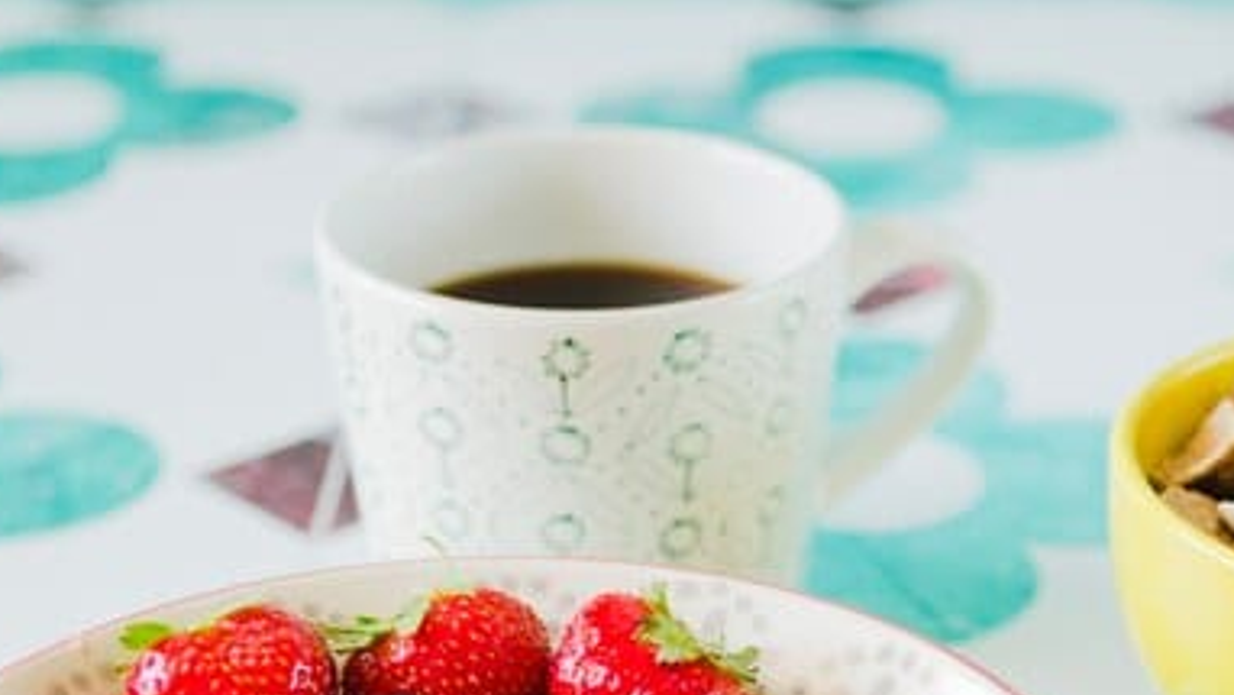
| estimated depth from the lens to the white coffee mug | 27.1 in. |
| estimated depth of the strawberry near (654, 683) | 25.0 in. |
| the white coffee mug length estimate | 4.5 in. |
